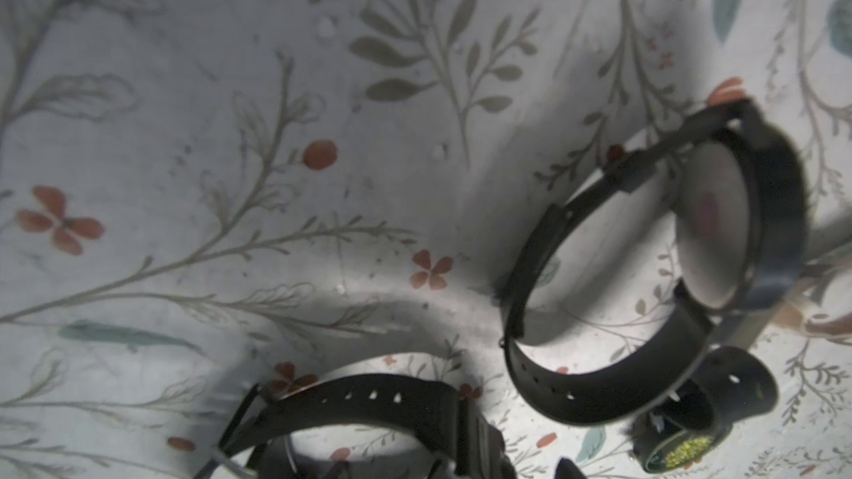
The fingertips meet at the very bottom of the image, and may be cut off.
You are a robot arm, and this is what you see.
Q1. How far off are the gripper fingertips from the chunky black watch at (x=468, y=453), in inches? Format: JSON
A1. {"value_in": 0.6}

